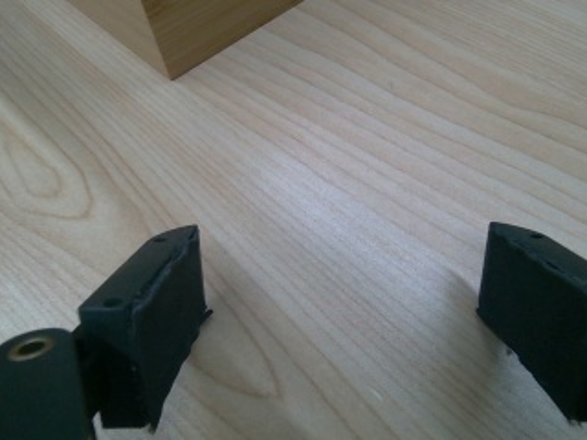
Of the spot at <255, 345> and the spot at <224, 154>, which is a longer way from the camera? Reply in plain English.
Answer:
Comparing the spot at <224, 154> and the spot at <255, 345>, the more distant object is the spot at <224, 154>.
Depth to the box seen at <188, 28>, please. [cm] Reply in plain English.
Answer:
In this image, the depth of the box seen at <188, 28> is roughly 13.7 cm.
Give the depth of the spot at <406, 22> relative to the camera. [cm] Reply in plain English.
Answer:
Relative to the camera, the spot at <406, 22> sits at a depth of 16.0 cm.
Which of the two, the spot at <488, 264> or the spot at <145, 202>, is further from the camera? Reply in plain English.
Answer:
Between the spot at <488, 264> and the spot at <145, 202>, the greater distance from the camera belongs to the spot at <145, 202>.
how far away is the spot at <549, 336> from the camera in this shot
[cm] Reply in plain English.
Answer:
The spot at <549, 336> sits 6.8 cm from the camera.
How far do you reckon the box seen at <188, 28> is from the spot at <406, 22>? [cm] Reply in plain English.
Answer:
From the box seen at <188, 28> to the spot at <406, 22> it is 8.6 cm.
